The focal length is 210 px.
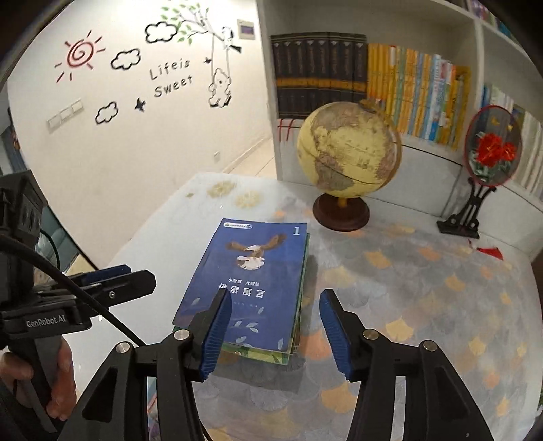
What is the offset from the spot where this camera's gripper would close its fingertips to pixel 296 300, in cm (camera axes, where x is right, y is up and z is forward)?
(2.9, -4.4, 14.7)

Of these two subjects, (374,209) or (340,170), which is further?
(374,209)

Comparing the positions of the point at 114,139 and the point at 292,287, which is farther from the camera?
the point at 114,139

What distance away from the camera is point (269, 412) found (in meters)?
0.217

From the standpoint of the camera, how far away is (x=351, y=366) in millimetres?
63

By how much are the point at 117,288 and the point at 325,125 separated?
33.7cm

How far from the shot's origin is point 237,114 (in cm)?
196.6

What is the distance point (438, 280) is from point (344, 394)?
0.942 ft

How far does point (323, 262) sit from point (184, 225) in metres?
0.359

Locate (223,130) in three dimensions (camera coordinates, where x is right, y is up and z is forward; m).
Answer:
(-0.506, 1.116, 1.868)

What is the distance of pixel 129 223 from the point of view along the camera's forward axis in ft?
3.985

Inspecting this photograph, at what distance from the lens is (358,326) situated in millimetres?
81

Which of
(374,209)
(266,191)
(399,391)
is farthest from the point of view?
(266,191)

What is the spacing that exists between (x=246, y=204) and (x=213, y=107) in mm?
1645

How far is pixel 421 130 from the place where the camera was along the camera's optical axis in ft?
1.185

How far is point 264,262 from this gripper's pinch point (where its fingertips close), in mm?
195

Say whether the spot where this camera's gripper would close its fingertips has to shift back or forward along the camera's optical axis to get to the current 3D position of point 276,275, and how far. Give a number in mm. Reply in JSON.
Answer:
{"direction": "forward", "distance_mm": 177}

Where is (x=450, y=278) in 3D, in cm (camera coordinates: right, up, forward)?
(37.0, -7.9, 31.7)

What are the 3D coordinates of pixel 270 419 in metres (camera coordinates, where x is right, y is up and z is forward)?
(-0.004, -0.245, 0.209)

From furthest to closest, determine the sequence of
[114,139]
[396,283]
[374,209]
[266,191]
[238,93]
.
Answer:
[238,93] → [114,139] → [266,191] → [374,209] → [396,283]

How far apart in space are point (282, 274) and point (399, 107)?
46.3 cm

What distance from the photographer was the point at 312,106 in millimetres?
419

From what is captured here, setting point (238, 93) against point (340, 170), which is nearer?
point (340, 170)

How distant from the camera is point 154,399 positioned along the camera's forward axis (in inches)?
8.80

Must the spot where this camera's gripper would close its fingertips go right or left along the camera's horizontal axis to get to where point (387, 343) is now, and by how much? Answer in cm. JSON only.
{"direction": "right", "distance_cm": 4.3}

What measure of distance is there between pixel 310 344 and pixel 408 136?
1.611 ft

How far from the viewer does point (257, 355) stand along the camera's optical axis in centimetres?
23.3
